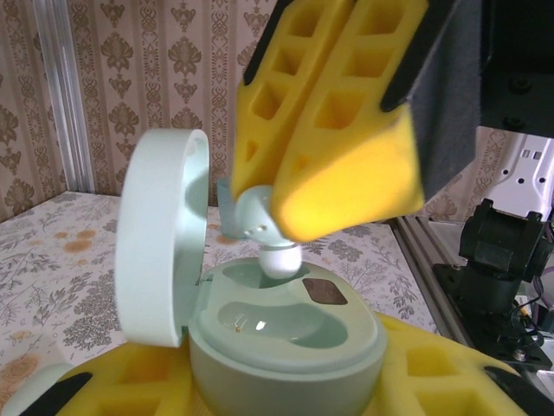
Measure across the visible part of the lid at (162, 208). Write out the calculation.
True span ≈ 3.9 cm
Opposite edges: (151, 344), (170, 129)
Span in the image = √((170 - 151)² + (344 - 129)²) = 216 px
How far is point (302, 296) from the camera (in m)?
0.072
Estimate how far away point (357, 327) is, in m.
0.063
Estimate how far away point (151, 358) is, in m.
0.064
